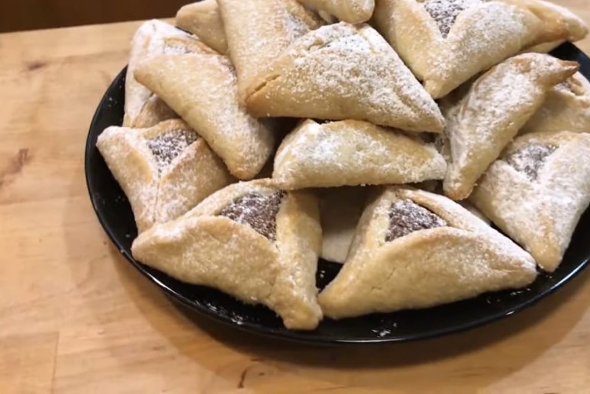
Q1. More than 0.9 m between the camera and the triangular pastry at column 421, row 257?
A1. no

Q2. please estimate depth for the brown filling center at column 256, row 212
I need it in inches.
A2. 22.3 in

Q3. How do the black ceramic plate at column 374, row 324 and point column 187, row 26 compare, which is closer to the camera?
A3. the black ceramic plate at column 374, row 324

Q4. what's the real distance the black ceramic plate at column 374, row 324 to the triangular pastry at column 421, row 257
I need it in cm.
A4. 4.0 cm

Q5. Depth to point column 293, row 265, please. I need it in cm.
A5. 54.8 cm

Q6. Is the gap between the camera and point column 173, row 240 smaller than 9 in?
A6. no

